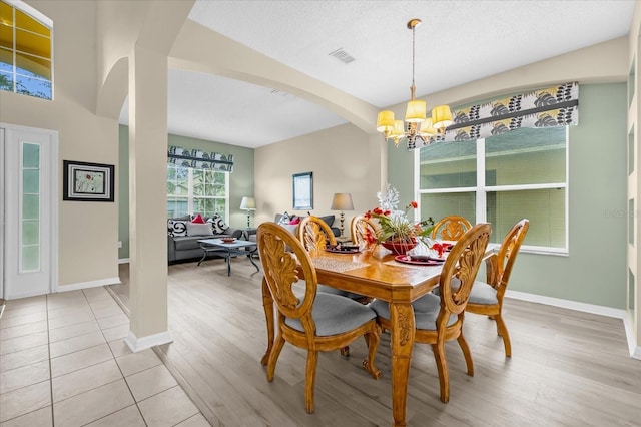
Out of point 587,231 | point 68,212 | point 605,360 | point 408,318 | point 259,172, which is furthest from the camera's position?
point 259,172

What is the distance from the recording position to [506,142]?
3586mm

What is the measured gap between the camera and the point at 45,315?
2855mm

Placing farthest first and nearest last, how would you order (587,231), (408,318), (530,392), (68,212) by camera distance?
(68,212), (587,231), (530,392), (408,318)

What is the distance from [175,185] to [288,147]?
272 cm

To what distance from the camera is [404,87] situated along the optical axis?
3.79m

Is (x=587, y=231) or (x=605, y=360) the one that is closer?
(x=605, y=360)

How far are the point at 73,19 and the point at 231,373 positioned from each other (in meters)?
4.67

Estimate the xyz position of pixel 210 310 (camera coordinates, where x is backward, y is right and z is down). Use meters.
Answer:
(-3.00, -1.15, 1.01)

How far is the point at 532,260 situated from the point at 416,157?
200 cm

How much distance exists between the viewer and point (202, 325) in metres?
2.62

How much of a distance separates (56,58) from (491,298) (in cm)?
536

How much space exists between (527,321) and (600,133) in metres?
2.06

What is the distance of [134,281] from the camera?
7.23ft

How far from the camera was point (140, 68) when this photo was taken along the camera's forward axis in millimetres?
2217

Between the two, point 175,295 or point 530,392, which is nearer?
point 530,392

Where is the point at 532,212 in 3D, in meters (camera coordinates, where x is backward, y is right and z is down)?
(-3.43, 2.55, -0.01)

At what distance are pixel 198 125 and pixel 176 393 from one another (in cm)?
515

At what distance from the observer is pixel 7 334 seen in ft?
7.93

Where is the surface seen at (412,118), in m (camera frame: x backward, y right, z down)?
(-2.37, 0.76, -0.79)

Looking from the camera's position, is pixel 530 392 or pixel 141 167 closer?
pixel 530 392

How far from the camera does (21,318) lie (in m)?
2.77

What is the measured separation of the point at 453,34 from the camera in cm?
266
